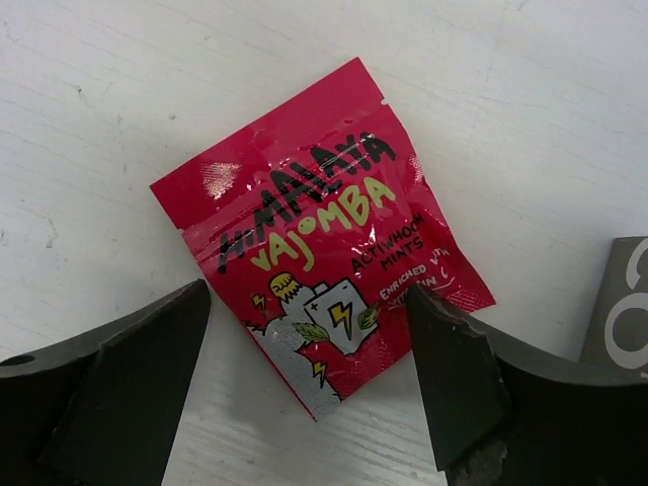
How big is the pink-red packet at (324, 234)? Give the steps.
Physical size ≈ 10.2 cm
Endpoints: (254, 122), (401, 356)
Apparent size = √((401 - 254)² + (356 - 122)²) = 276 px
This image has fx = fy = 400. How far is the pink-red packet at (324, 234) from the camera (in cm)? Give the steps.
Depth = focal length × physical size / apparent size = 400 × 10.2 / 276 = 14.8 cm
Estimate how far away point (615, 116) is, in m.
0.160
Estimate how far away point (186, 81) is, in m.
0.151
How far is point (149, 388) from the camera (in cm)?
9.9
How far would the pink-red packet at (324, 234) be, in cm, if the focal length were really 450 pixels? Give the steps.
Depth = focal length × physical size / apparent size = 450 × 10.2 / 276 = 16.6 cm
